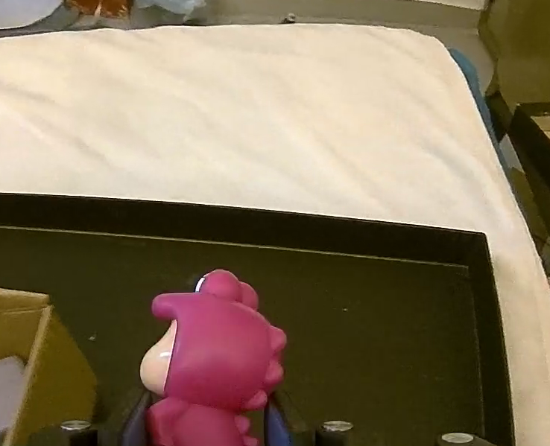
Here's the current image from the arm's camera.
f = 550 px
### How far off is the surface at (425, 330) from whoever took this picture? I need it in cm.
34.1 cm

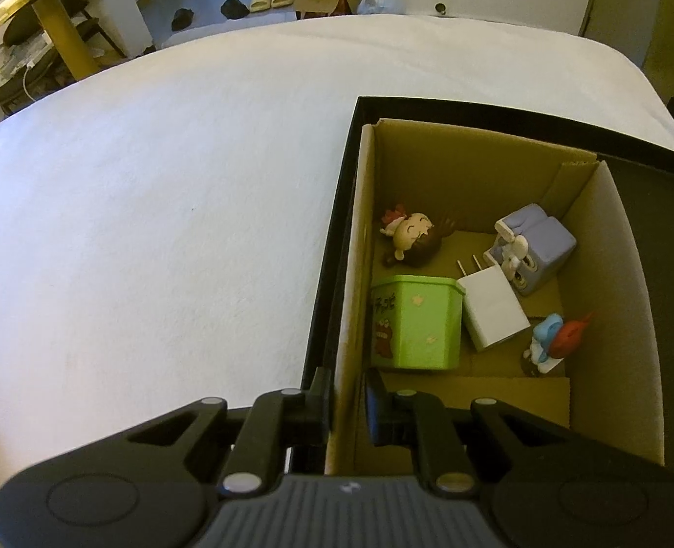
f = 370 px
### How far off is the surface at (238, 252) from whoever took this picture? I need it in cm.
28.5 cm

